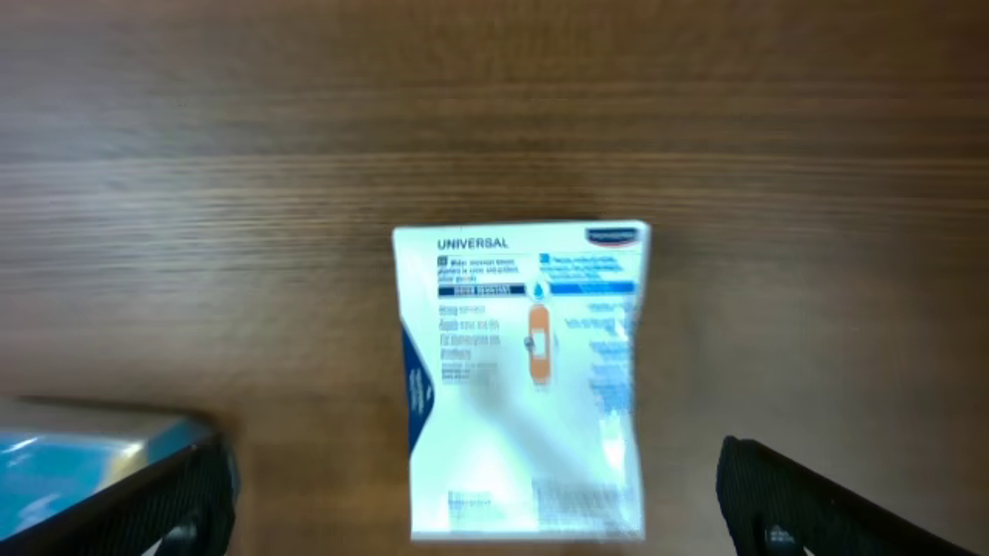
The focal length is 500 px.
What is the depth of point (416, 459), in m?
0.167
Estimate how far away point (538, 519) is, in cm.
16.8
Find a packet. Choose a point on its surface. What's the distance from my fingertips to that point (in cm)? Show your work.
Where the fingertips would meet: at (488, 460), depth ≈ 9.5 cm
Packet: at (519, 292), depth ≈ 15.9 cm
Ahead = object depth - fingertip depth = 15.9 - 9.5 = 6.4 cm
Right of the fingertips ≈ 1.0 cm
Down from the fingertips ≈ -3.0 cm
Distance = √(ahead² + right² + down²) = √(6.4² + 1.0² + (-3.0)²) = 7.1 cm
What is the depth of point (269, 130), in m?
0.197
